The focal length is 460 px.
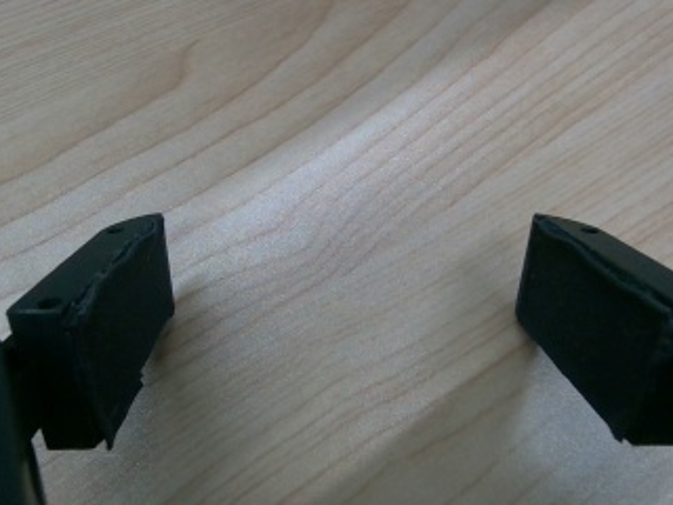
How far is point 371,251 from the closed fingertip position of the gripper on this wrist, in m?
0.010

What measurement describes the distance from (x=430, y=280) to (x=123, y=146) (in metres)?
0.087

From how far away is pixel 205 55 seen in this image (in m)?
0.134

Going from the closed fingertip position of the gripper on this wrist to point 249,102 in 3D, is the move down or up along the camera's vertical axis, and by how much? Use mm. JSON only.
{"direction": "up", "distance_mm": 38}

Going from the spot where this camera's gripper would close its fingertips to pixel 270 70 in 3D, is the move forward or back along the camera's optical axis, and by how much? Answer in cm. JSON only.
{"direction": "forward", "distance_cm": 2.6}

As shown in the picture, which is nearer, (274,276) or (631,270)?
(631,270)

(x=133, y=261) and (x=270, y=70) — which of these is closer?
(x=133, y=261)

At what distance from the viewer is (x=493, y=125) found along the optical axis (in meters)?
0.130

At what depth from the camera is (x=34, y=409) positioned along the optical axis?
0.061 m

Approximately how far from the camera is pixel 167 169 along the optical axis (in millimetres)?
118

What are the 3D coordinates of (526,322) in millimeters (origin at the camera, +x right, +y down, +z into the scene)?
(41, 15, 101)

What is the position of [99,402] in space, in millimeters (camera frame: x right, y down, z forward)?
(-35, 22, 65)

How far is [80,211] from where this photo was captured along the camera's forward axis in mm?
111

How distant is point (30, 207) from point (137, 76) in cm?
4.8

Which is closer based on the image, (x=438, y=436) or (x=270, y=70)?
(x=438, y=436)

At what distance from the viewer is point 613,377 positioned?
0.242ft

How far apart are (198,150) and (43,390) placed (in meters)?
0.075

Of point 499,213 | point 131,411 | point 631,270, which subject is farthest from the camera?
point 499,213

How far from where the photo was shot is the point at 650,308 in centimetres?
6.6

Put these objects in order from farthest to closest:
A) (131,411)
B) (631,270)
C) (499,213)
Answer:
(499,213) → (131,411) → (631,270)

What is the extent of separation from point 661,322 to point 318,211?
7.3 centimetres

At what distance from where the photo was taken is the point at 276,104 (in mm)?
129

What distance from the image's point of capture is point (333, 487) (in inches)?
3.53

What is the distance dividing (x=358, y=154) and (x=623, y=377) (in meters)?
0.079

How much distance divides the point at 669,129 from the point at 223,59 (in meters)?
0.131

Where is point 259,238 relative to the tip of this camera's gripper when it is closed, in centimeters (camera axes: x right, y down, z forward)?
(-1.9, 0.1, 0.3)

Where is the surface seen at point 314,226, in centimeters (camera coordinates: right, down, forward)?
(-0.6, -0.7, 11.3)
